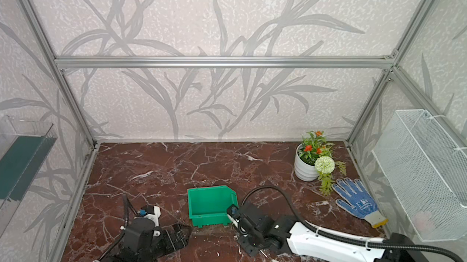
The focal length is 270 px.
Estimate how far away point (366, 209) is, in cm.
101.0
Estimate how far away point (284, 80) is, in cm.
105.3
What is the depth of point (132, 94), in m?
1.09
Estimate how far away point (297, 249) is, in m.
0.58
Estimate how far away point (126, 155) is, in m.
1.19
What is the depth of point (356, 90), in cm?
108.5
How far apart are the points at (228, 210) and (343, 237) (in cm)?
34.1
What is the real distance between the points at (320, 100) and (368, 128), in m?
0.25
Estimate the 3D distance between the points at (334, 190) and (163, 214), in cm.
66.9
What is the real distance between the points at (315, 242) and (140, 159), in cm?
83.0
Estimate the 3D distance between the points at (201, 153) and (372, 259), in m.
0.83
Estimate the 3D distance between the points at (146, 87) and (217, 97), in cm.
28.1
